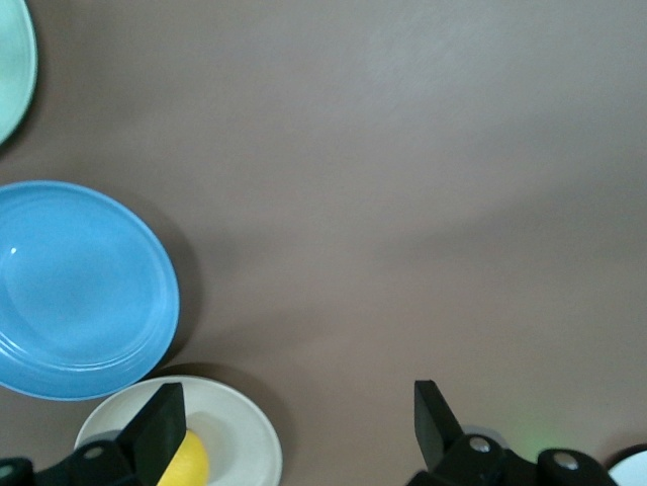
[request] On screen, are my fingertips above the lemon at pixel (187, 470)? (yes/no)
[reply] yes
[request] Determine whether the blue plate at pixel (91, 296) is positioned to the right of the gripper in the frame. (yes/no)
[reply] no
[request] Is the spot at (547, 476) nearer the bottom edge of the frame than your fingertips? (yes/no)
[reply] yes
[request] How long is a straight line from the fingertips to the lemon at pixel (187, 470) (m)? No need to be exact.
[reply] 0.28 meters
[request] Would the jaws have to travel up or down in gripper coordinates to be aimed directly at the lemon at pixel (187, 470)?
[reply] down
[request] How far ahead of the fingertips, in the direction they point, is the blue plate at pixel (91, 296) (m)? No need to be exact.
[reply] 0.19 meters
